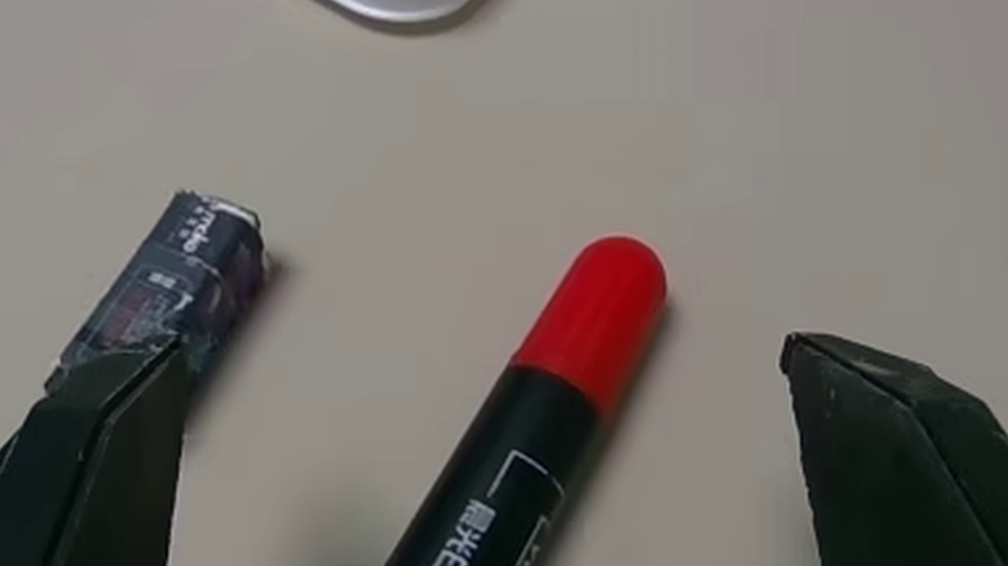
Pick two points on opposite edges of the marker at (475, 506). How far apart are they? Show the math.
Real size: about 1.8 cm
Endpoints: (435, 482), (541, 545)
Size in the image = sqrt((541 - 435)^2 + (545 - 482)^2) = 123 px
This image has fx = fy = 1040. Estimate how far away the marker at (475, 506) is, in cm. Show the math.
Depth = focal length * real size / size in the image = 1040 * 1.8 / 123 = 15.2 cm
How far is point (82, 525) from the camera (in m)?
0.09
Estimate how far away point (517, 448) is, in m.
0.15
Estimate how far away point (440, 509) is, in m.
0.15
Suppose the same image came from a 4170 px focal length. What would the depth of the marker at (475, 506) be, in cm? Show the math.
Depth = focal length * real size / size in the image = 4170 * 1.8 / 123 = 61.0 cm
